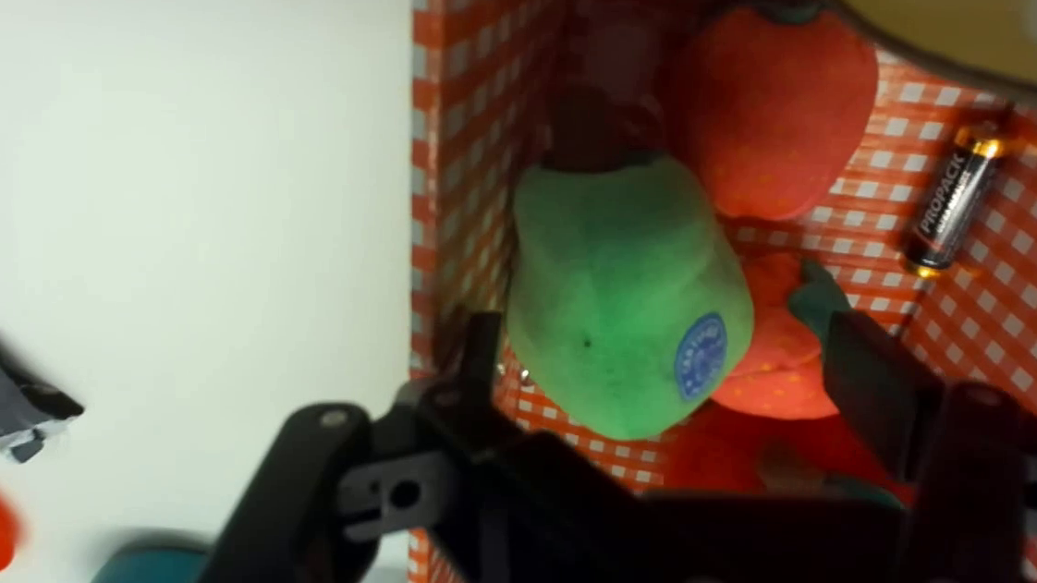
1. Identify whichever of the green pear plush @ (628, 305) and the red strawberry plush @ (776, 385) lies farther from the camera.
the red strawberry plush
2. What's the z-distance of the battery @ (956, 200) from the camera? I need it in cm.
approx. 19.9 cm
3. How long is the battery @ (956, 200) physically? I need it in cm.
approx. 4.8 cm
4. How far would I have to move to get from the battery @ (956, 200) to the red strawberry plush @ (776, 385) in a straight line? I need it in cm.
approx. 7.7 cm
